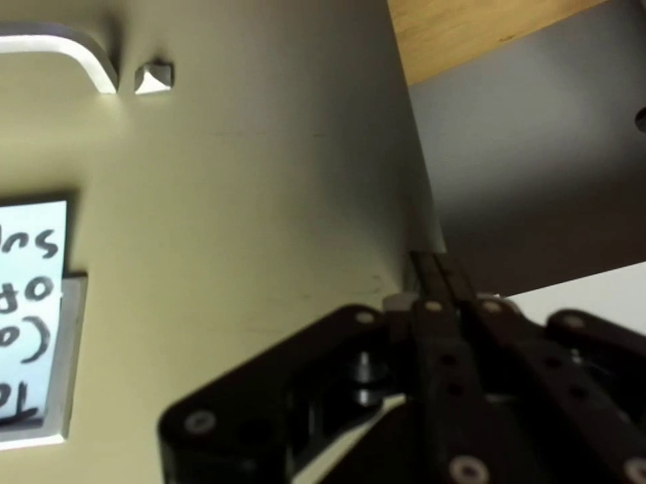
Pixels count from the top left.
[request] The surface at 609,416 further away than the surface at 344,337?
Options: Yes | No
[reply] No
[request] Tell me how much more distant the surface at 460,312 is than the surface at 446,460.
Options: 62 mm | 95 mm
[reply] 62 mm
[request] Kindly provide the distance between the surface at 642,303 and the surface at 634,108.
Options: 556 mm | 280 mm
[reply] 556 mm
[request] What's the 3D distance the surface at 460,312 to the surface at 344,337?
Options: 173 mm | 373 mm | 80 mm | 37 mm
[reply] 37 mm
